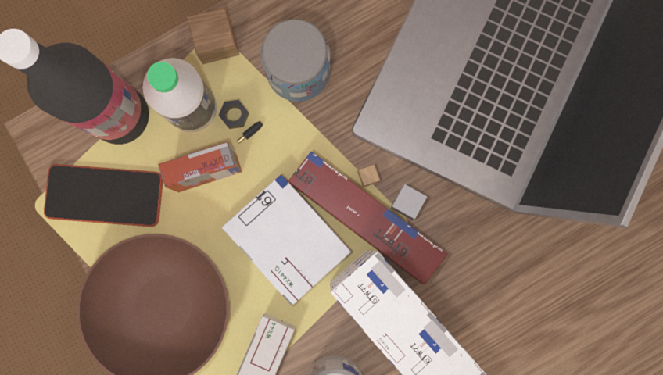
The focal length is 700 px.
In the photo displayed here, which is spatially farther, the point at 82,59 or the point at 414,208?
the point at 414,208

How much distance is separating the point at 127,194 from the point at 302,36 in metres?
0.296

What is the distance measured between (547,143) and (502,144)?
0.055 metres

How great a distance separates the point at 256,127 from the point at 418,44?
231 mm

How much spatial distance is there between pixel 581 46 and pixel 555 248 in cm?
25.8

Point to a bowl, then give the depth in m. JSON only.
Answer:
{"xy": [152, 307], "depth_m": 0.864}

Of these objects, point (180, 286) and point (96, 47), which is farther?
point (96, 47)

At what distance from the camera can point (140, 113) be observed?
84.9 centimetres

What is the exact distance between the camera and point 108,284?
849mm

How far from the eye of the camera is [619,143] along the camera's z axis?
0.730 meters

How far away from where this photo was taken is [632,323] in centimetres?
86.9

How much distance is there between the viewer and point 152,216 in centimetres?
87.0

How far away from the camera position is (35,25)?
161.6cm

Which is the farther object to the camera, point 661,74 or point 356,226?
point 356,226

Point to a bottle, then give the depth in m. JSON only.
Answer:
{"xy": [180, 94], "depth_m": 0.758}

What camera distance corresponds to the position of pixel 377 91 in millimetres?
882

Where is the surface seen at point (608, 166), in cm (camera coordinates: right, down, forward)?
(28.8, -2.2, 72.9)

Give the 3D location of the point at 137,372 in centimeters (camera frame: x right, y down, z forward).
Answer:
(-22.9, 21.8, 82.7)

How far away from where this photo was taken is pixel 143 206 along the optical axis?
2.858ft
